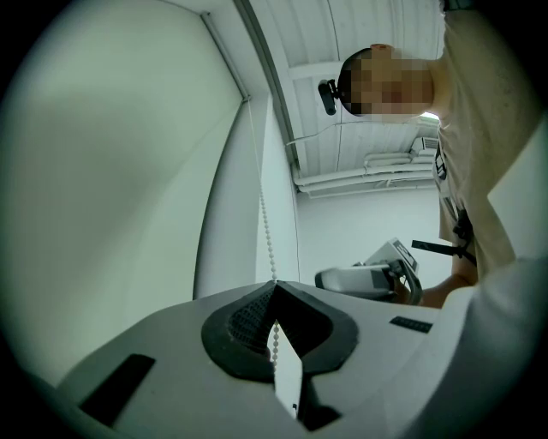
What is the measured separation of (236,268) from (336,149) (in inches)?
79.69

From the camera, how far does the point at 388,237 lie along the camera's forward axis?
150.3cm

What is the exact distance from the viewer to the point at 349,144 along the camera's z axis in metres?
1.543

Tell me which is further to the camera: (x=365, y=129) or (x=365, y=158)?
(x=365, y=158)

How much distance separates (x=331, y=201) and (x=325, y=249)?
2.525 ft

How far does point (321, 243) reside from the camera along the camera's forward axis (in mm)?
1738

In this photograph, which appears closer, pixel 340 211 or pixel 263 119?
pixel 263 119

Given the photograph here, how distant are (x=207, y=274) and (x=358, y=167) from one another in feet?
8.099

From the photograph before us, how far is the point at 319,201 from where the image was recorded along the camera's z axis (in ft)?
6.624

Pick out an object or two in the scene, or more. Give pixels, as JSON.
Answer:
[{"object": "beads", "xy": [268, 237]}]

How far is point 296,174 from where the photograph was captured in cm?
178.0

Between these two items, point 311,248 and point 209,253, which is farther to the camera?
point 311,248

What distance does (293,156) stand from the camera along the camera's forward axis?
1814 mm

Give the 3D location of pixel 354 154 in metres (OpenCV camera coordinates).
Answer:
(1.185, -0.986, 1.687)

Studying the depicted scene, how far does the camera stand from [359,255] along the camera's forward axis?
5.029 ft

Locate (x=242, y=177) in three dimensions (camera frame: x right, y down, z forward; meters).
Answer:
(-0.104, -0.127, 0.382)

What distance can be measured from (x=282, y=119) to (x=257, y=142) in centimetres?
123.3

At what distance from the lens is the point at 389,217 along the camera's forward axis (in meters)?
1.605
